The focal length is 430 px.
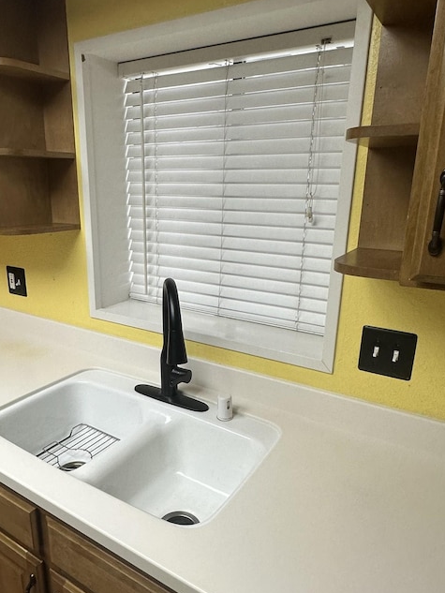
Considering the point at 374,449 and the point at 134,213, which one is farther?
the point at 134,213

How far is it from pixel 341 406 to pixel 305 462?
0.22 m

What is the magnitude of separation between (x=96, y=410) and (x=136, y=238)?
0.68m

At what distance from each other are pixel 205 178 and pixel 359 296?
2.21 feet

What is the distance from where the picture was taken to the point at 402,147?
0.99 metres

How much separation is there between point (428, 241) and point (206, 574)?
0.68 m

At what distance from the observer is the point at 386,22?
970 mm

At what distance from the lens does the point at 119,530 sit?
804mm

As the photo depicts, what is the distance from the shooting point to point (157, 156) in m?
1.56

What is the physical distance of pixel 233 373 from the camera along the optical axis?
4.42 feet

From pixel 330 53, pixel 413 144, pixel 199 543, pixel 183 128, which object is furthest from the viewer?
pixel 183 128

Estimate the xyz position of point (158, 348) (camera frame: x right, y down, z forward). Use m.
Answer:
(-0.23, 0.19, 1.49)

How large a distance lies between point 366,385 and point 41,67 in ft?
4.51

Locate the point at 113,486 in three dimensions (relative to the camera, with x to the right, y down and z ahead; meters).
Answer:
(-0.29, 0.50, 1.08)

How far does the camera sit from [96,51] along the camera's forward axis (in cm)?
138

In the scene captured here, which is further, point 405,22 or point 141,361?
point 141,361

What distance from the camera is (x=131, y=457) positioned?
1.15m

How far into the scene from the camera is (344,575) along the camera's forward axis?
734mm

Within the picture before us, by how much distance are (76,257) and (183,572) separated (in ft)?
3.95

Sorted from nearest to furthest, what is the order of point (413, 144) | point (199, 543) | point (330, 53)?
point (199, 543), point (413, 144), point (330, 53)

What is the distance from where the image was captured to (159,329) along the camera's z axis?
148 cm

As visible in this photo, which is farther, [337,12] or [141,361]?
[141,361]

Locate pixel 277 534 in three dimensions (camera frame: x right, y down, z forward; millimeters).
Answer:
(106, 460, 814)
